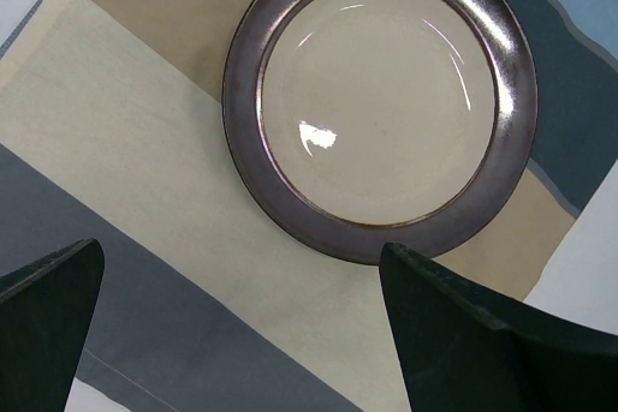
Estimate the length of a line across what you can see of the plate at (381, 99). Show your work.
Physical span ~ 22.1 cm
Edges: (224, 120), (534, 75)
Apparent span = sqrt((534 - 224)**2 + (120 - 75)**2) = 313 px
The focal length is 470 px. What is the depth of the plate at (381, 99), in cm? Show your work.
Distance = focal length * physical span / apparent span = 470 * 22.1 / 313 = 33.2 cm
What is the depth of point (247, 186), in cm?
30.6
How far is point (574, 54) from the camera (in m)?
0.36
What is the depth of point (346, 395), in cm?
34.1
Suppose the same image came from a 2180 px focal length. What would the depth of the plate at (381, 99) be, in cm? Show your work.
Distance = focal length * physical span / apparent span = 2180 * 22.1 / 313 = 153.9 cm
